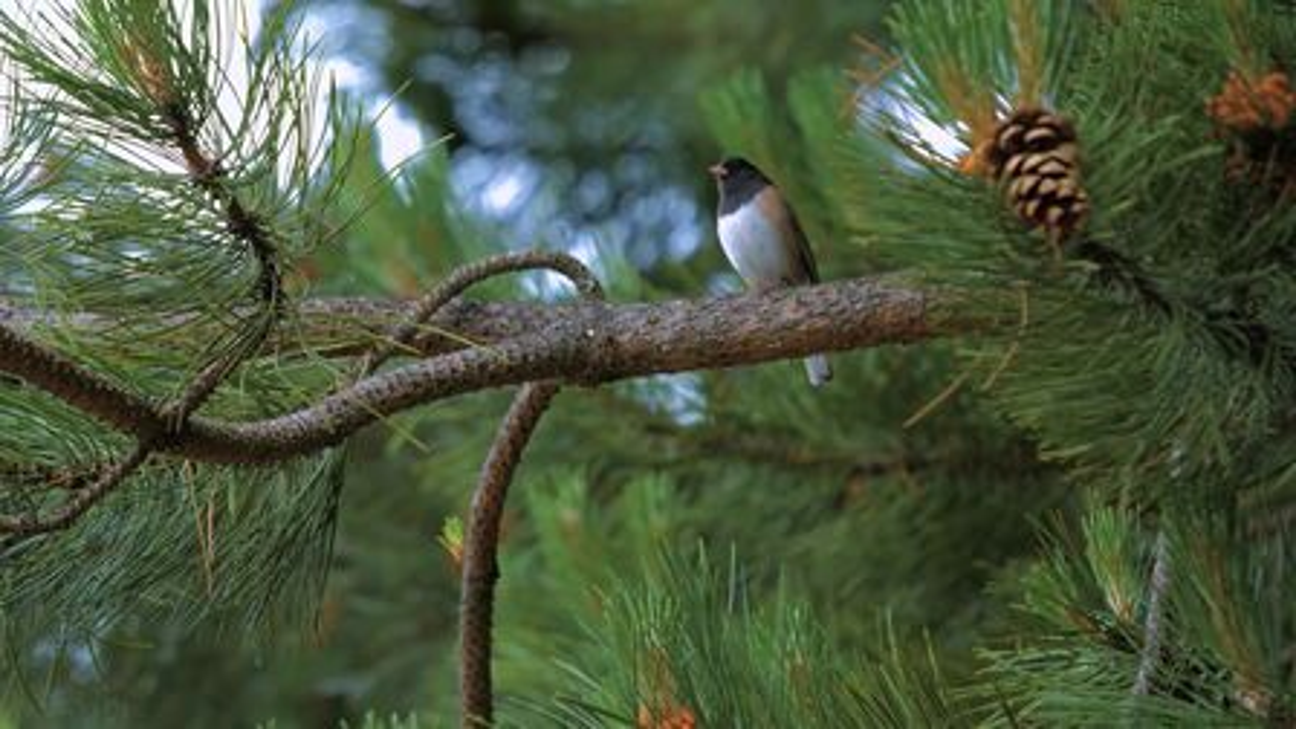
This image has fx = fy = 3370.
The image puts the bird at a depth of 1.96 m.
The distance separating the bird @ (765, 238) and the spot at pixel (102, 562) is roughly 0.61 m.
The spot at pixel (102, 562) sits 1.45 m from the camera.
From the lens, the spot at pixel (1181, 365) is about 1.33 m away.
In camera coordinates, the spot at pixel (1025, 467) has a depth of 1.97 m.
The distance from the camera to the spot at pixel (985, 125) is 1.25 m.
